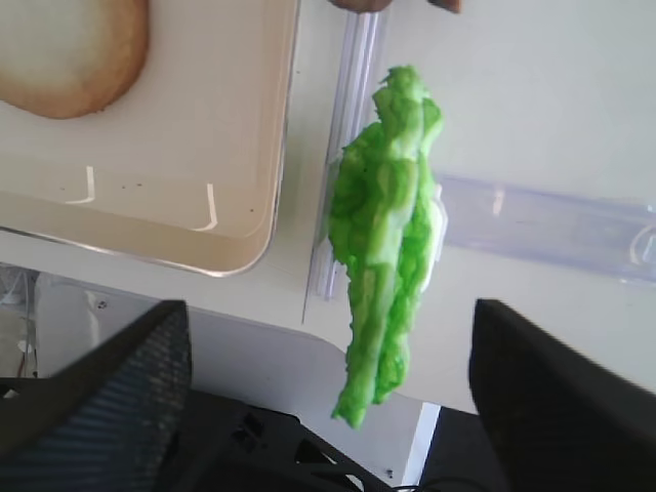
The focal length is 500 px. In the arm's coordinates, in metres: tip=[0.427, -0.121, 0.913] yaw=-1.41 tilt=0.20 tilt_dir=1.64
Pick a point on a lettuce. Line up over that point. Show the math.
Lettuce: at (384, 236)
Going straight down, the gripper lands at: (380, 190)
Gap right in the picture ≈ 0.012 m
Gap up in the picture ≈ 0.022 m (measured in the arm's xy plane; from this camera angle, the point appears below the landing spot)
Picture right, in the arm's axes = (cos(yaw), sin(yaw)) = (cos(-1.41), sin(-1.41)) = (0.160, -0.987)
Picture up, in the arm's axes = (-sin(yaw), cos(yaw)) = (0.987, 0.160)
Move = gap right × picture right + gap up × picture up = 0.012 × (0.160, -0.987) + 0.022 × (0.987, 0.160) = (0.024, -0.008) m
Goal = tip + move = (0.427, -0.121) + (0.024, -0.008) = (0.451, -0.129) m
Length of the move = √(0.024² + (-0.008)²) = 0.025 m
Lined up before moving (within 0.02 m)? 0.025 ≥ 0.02, so no
